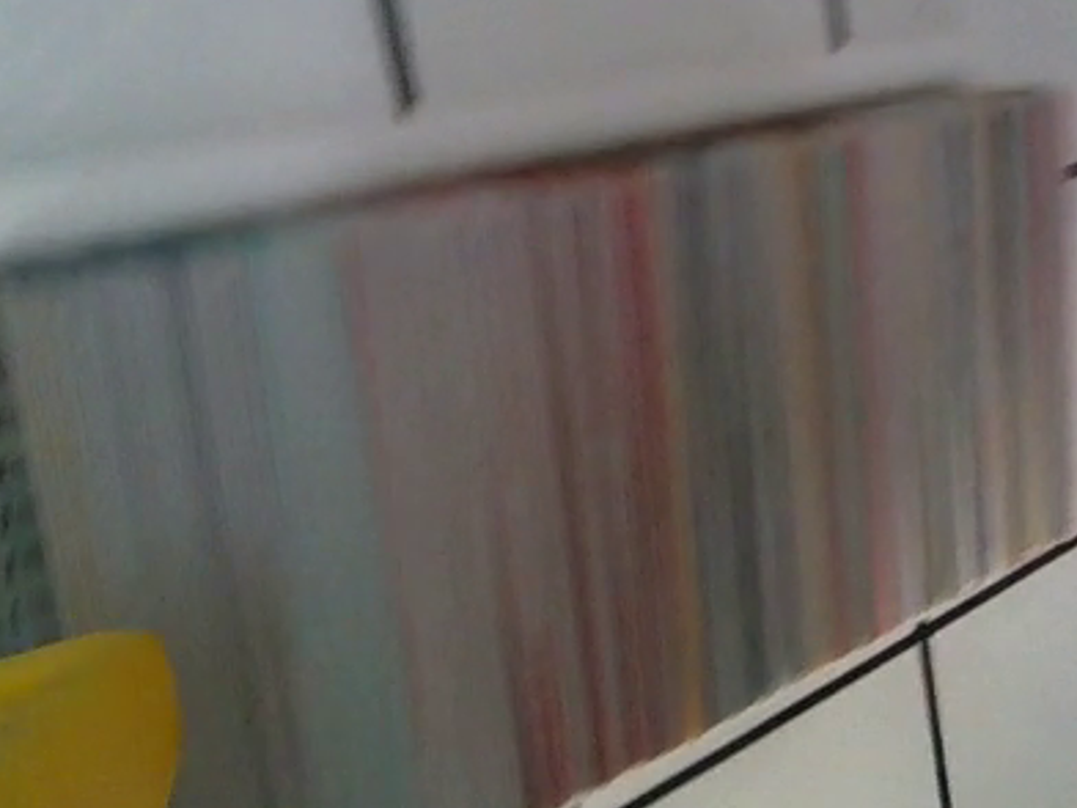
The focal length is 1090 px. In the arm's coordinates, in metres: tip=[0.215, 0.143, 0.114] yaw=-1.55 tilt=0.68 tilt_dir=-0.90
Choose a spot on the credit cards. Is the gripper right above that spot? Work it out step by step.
Credit cards: at (526, 435)
Going straight down, the gripper lands at: (418, 539)
Offset right in the picture ~ 0.015 m
Offset up in the picture ~ 0.011 m
Picture right, in the arm's axes = (cos(yaw), sin(yaw)) = (cos(-1.55), sin(-1.55)) = (0.021, -1.000)
Picture up, in the arm's axes = (-sin(yaw), cos(yaw)) = (1.000, 0.021)
Move = offset right * picture right + offset up * picture up = 0.015 * (0.021, -1.000) + 0.011 * (1.000, 0.021) = (0.011, -0.015) m
Goal = tip + move = (0.215, 0.143) + (0.011, -0.015) = (0.226, 0.128) m
Distance to move = sqrt(0.011**2 + (-0.015)**2) = 0.019 m
Lined up (within 0.02 m)? 0.019 < 0.02, so yes
